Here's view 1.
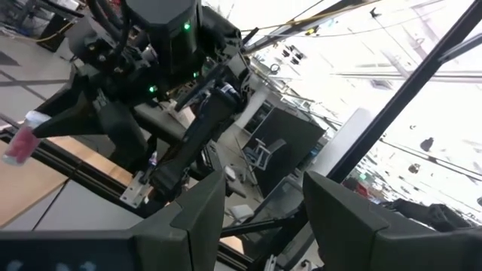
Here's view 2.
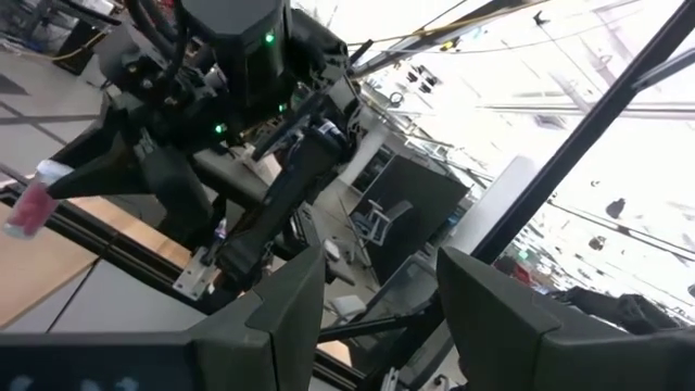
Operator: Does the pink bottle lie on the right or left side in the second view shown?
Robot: left
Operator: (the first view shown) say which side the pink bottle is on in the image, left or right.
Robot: left
